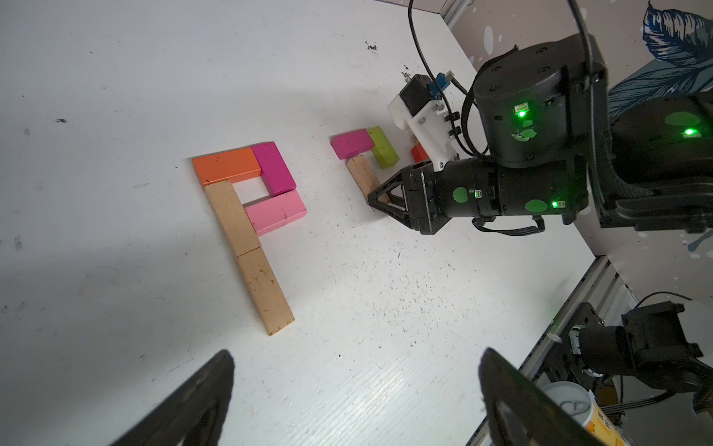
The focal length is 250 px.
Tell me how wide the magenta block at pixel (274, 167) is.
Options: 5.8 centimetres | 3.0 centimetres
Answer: 3.0 centimetres
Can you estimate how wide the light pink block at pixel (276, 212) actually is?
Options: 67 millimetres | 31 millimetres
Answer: 31 millimetres
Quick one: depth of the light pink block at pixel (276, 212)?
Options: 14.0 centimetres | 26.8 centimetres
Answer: 26.8 centimetres
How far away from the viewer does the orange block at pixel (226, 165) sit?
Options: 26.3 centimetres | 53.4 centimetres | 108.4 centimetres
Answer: 26.3 centimetres
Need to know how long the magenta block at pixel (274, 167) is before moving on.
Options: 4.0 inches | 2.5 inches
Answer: 2.5 inches
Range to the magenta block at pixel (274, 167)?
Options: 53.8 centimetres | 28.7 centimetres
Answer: 28.7 centimetres
